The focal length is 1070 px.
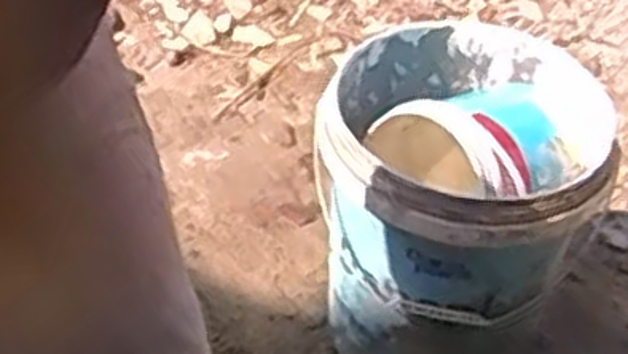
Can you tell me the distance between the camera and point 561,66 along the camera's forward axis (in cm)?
119.9

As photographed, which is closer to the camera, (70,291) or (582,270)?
(70,291)

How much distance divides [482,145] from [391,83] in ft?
0.737

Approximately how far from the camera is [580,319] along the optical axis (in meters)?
1.385

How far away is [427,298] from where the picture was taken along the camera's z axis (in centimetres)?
112.9

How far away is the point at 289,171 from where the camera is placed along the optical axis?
156.8 cm

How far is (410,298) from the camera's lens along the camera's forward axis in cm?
113.5

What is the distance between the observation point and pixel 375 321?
3.951ft

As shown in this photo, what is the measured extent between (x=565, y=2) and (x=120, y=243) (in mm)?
1351

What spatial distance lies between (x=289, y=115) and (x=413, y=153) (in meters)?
0.455

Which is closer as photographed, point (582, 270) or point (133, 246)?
point (133, 246)

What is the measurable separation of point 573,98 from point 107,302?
2.239ft

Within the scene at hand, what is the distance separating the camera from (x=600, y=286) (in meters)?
1.428

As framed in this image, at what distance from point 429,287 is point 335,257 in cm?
13.4

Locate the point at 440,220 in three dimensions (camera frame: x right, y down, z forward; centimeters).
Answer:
(12.1, 4.2, 102.5)

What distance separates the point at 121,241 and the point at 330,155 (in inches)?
18.86

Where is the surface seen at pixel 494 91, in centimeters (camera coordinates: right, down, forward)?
(20.7, -9.7, 123.2)

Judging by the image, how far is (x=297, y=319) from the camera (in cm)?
136.2

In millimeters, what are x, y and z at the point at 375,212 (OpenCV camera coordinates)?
(61, 36, 1072)

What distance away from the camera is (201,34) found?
5.858 feet
